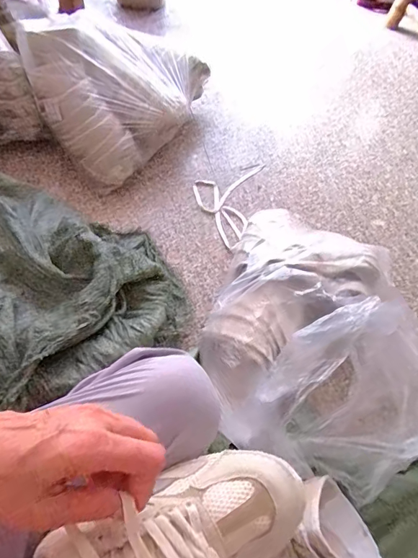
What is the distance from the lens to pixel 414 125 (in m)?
1.343

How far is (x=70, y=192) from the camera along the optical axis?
1.078 metres

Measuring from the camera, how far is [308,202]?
112.2cm

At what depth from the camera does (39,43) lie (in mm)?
939

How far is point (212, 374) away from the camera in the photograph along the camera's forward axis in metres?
0.740

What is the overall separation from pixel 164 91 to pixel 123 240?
1.402 feet

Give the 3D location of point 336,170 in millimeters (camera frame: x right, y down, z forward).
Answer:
(376, -319, 1192)

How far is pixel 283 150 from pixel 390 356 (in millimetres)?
684

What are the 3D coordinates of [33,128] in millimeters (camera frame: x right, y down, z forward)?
(-455, -389, 1050)

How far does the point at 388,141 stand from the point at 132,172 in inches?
32.47

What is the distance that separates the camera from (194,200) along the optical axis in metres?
1.080

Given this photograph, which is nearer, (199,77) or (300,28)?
(199,77)

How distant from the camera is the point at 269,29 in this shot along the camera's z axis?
164.3cm

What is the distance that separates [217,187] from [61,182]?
42.1 cm

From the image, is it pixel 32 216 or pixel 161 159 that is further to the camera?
pixel 161 159

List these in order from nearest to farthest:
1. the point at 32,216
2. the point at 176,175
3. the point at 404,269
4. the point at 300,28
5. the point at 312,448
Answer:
the point at 312,448 → the point at 32,216 → the point at 404,269 → the point at 176,175 → the point at 300,28

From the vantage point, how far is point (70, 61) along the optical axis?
95.1cm

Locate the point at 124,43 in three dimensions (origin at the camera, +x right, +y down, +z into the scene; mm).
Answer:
(-219, -609, 1049)

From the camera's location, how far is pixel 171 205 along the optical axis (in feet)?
3.484

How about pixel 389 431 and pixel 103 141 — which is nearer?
pixel 389 431

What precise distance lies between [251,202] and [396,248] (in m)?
0.396

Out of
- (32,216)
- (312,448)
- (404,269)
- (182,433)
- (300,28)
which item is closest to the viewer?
(182,433)

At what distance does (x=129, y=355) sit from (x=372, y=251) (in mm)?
597
